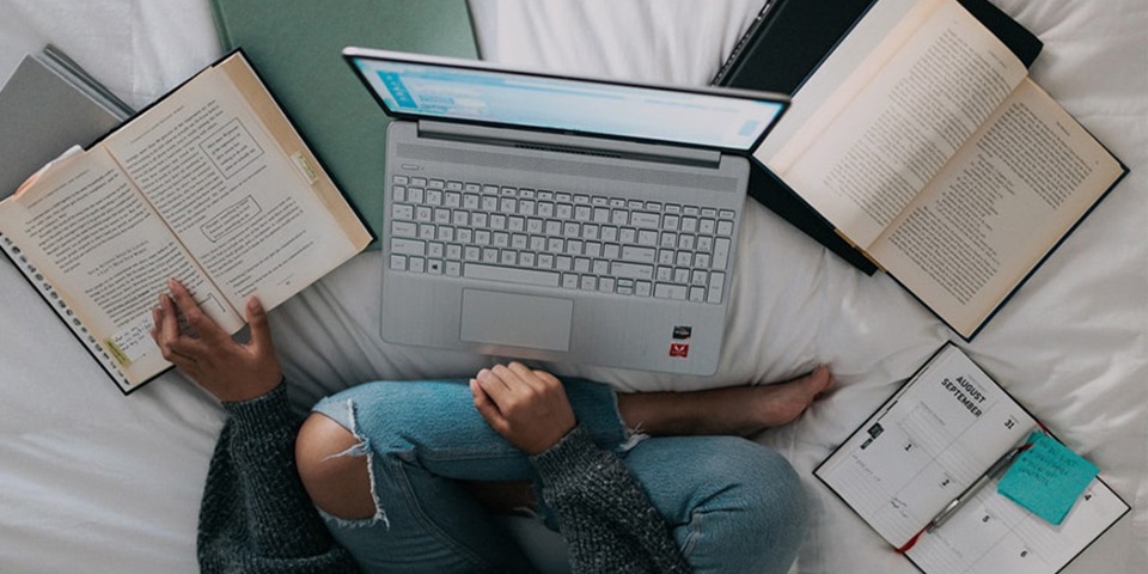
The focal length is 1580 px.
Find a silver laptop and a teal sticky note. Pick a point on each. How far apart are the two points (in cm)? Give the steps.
Silver laptop: at (559, 213), depth ≈ 157.0 cm
Teal sticky note: at (1046, 478), depth ≈ 162.7 cm
Gap in the image plane ≈ 57.0 cm
Depth gap = 162.7 − 157.0 = 5.7 cm
Total distance = √(gap in the image plane² + depth gap²) = √(57.0² + 5.7²) = 57.3 cm
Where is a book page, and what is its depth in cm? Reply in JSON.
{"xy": [232, 193], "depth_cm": 159.5}
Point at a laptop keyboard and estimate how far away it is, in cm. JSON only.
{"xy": [560, 240], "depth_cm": 157.8}
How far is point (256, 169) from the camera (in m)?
1.592
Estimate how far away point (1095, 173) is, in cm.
158.8
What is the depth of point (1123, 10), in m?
1.572
